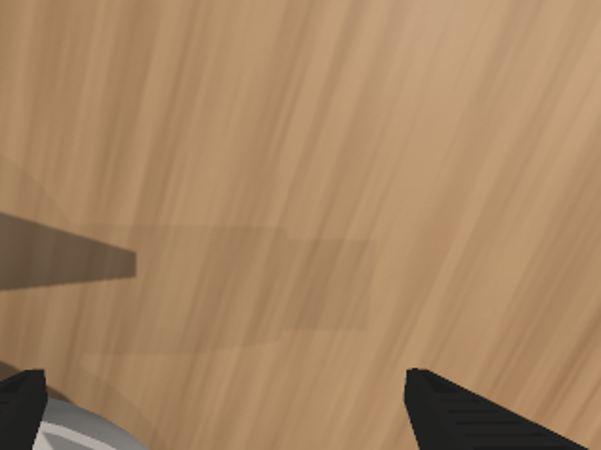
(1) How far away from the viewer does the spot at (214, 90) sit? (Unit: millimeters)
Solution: 164 millimeters
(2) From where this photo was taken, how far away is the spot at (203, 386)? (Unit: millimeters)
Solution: 198 millimeters
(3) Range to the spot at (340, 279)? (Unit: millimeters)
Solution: 188 millimeters
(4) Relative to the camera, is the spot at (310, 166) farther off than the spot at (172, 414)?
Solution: no
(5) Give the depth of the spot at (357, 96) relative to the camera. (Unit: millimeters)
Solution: 168 millimeters
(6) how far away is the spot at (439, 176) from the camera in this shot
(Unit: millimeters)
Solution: 179 millimeters
